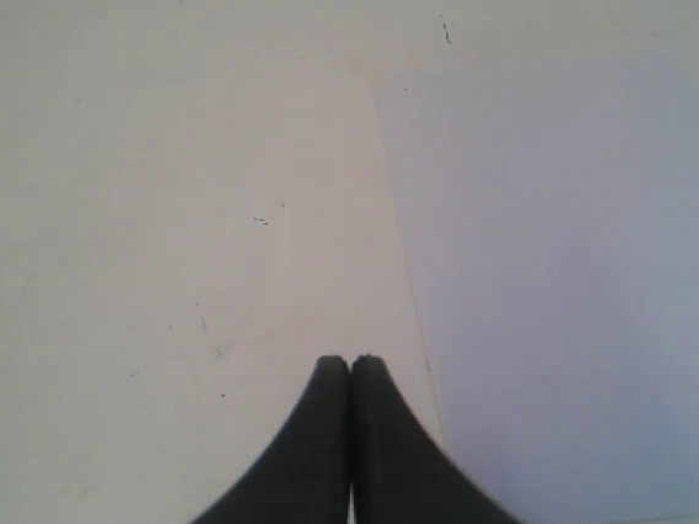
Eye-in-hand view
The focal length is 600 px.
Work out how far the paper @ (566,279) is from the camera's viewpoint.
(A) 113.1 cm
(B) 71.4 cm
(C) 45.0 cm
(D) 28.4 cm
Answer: D
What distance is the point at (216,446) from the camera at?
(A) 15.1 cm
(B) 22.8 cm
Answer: B
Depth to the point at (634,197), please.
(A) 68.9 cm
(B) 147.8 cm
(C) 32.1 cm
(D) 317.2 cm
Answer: C
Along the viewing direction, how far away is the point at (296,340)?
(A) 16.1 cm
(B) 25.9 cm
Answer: B
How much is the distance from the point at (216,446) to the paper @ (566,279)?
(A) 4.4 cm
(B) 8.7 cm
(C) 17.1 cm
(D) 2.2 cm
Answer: C
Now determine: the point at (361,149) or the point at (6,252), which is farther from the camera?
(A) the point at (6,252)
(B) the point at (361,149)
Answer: B
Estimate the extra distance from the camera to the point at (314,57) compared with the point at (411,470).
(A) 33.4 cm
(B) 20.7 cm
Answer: A
